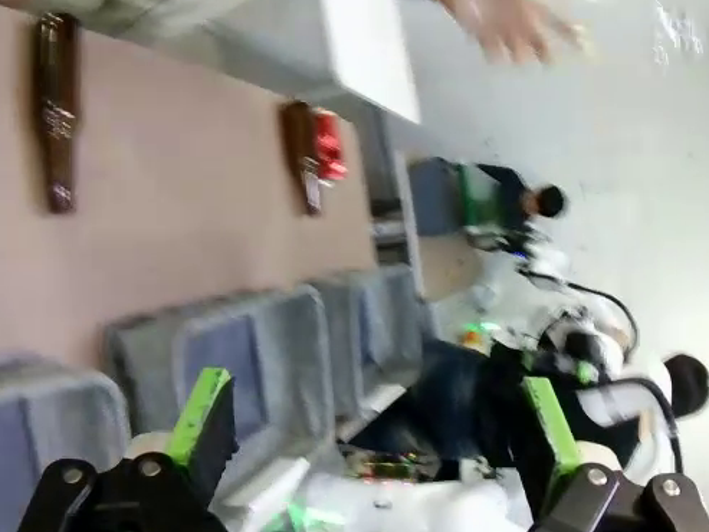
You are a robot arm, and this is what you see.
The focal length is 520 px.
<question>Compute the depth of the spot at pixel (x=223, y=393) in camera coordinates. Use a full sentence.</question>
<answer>The spot at pixel (x=223, y=393) lies at roughly 0.13 m from the camera.</answer>
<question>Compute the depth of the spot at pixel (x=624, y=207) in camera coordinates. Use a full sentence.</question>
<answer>The spot at pixel (x=624, y=207) lies at roughly 2.80 m from the camera.</answer>
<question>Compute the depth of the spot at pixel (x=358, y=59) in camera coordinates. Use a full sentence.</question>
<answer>The spot at pixel (x=358, y=59) lies at roughly 1.26 m from the camera.</answer>
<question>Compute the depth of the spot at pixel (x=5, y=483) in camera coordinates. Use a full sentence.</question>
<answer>The spot at pixel (x=5, y=483) lies at roughly 0.35 m from the camera.</answer>
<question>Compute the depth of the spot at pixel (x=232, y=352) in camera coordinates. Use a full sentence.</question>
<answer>The spot at pixel (x=232, y=352) lies at roughly 0.66 m from the camera.</answer>
